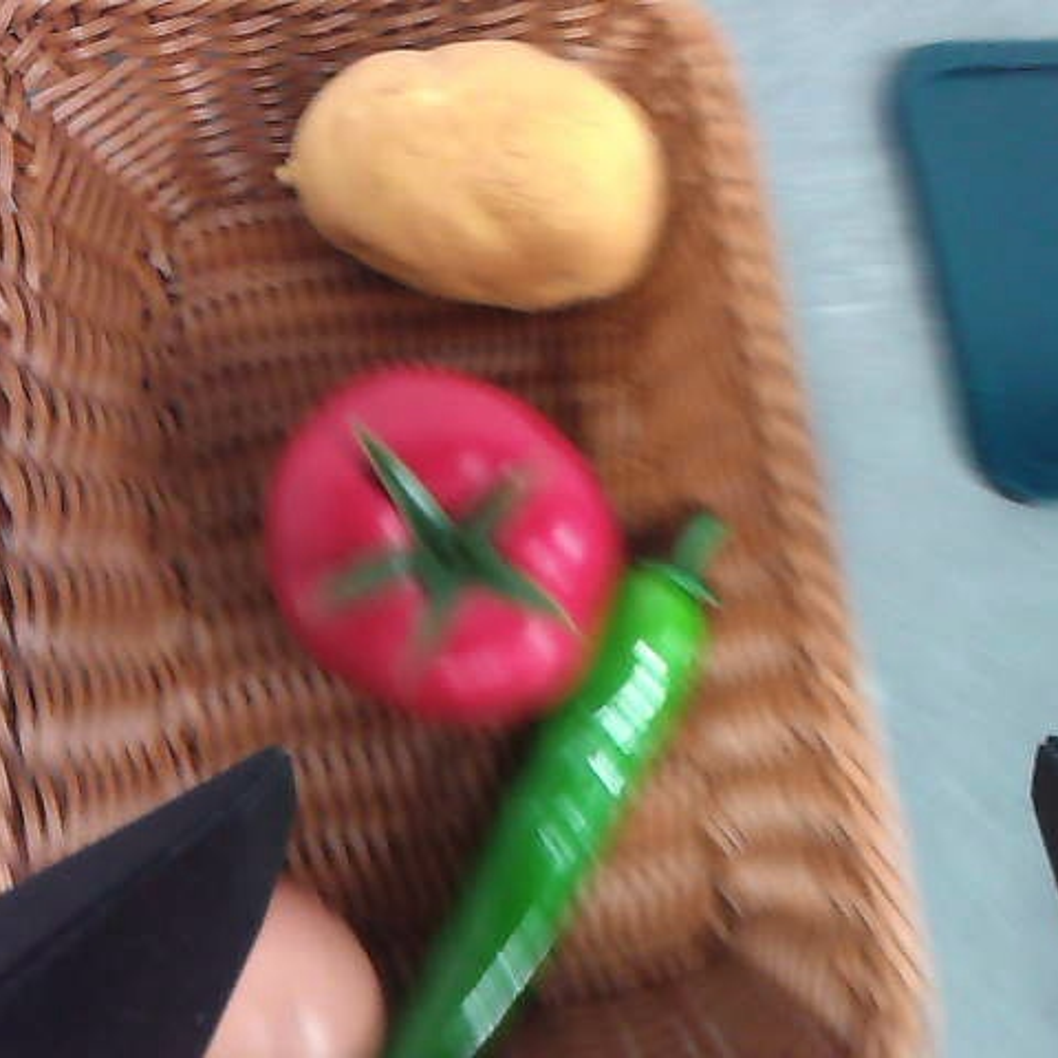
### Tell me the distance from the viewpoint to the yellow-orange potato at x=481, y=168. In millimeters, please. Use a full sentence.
Measured from the camera, the yellow-orange potato at x=481, y=168 is 243 mm away.

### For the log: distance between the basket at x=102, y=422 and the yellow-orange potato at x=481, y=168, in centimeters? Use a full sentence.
The vector from the basket at x=102, y=422 to the yellow-orange potato at x=481, y=168 has a length of 11.4 cm.

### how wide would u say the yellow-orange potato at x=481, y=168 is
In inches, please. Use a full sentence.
Measured across, the yellow-orange potato at x=481, y=168 comes to 2.6 in.

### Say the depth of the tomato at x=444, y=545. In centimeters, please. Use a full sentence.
In this image, the depth of the tomato at x=444, y=545 is roughly 21.5 cm.

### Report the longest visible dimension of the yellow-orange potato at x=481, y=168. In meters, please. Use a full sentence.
The physical length of the yellow-orange potato at x=481, y=168 comes to roughly 0.094 m.

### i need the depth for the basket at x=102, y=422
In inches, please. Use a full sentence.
Measured from the camera, the basket at x=102, y=422 is 9.9 in away.

